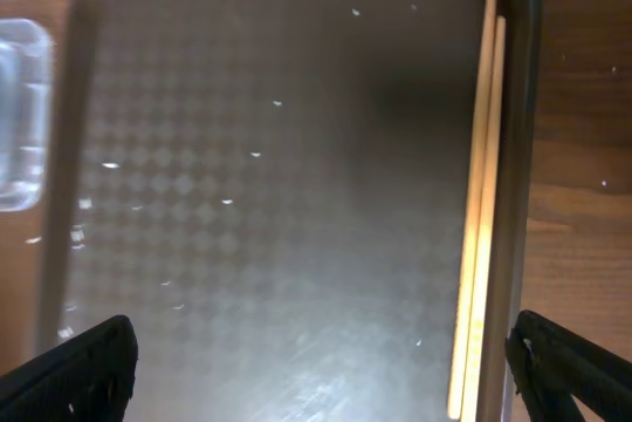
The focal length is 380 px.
Question: Fingertips: closer than 36 centimeters to the thin wooden chopstick at 497,82?
Answer: yes

